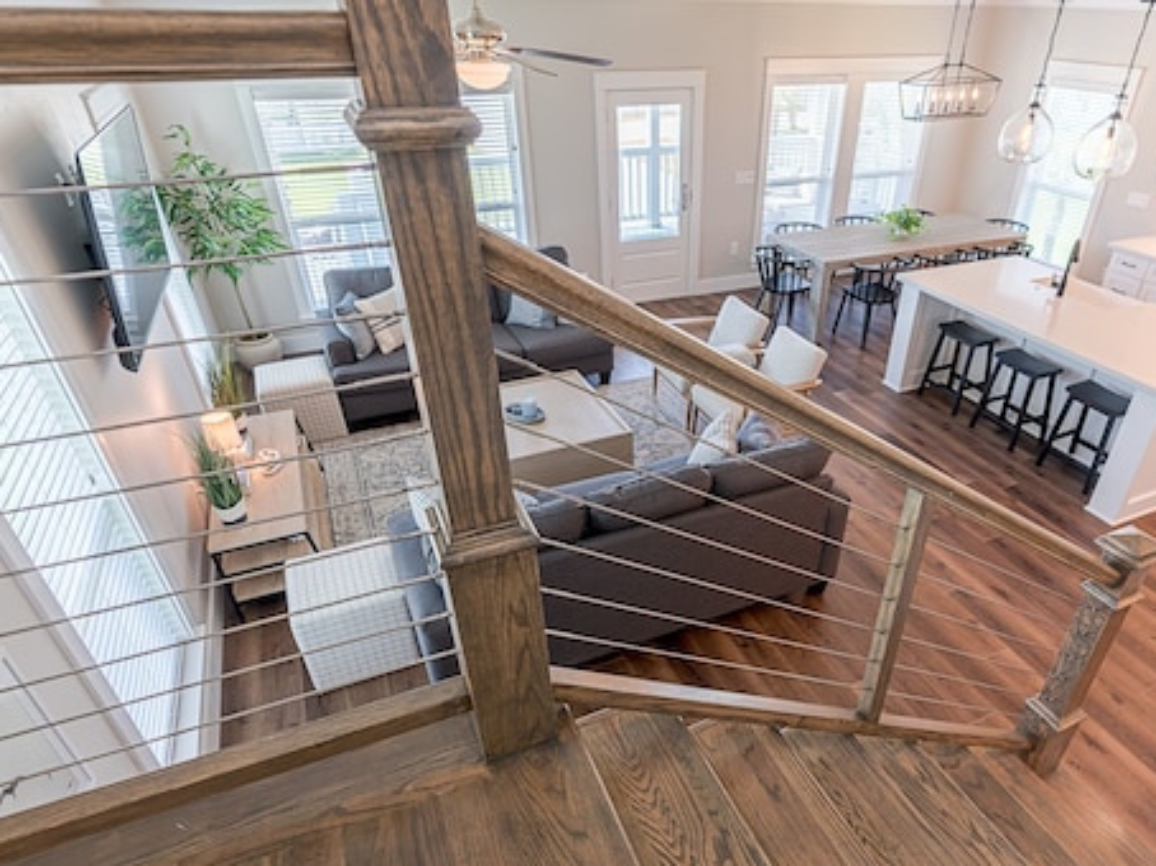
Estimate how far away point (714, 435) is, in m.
3.594
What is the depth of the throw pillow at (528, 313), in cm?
574.2
